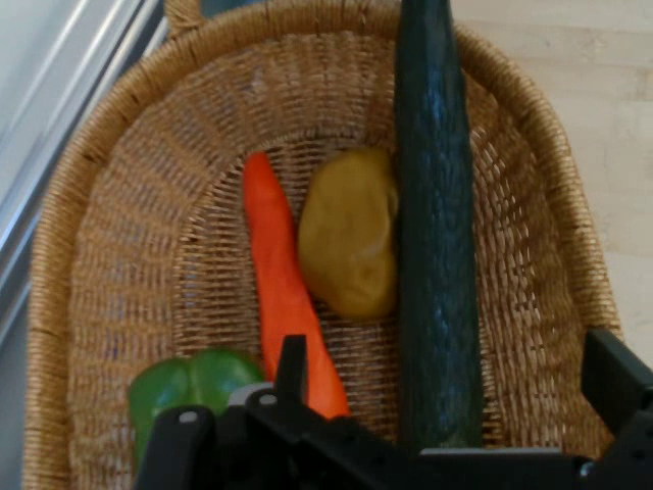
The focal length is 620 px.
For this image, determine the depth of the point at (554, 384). 29.5cm
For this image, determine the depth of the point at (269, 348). 31.0cm
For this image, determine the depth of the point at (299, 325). 31.3cm
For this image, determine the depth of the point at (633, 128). 36.1cm
